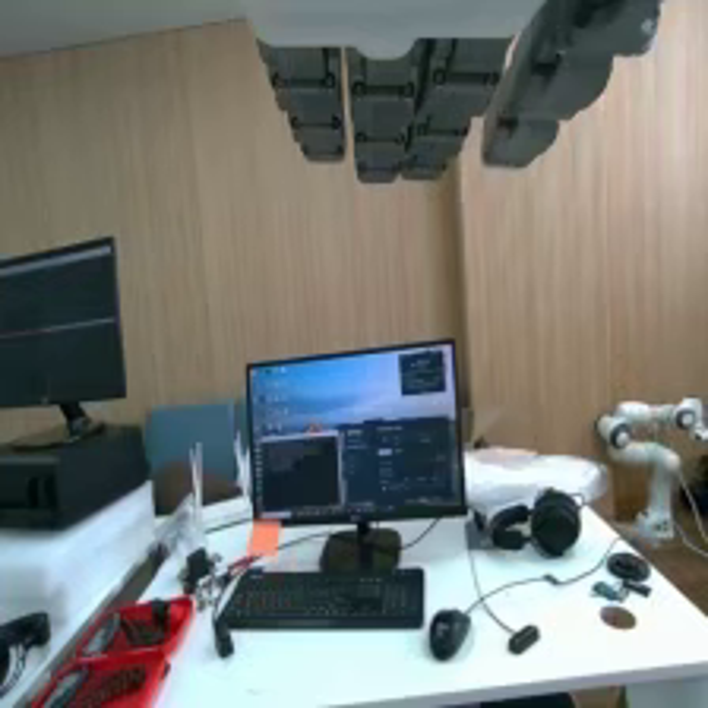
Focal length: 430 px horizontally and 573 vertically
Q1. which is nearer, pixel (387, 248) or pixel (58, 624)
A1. Pixel (58, 624), I think.

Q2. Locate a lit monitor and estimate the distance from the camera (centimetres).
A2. (355, 434), 110.0 centimetres

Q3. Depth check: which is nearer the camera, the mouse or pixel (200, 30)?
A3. The mouse is the nearer one.

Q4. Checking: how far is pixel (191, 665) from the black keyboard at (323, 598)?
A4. ~28.1 centimetres

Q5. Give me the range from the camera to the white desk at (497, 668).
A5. The depth is 75.0 centimetres.

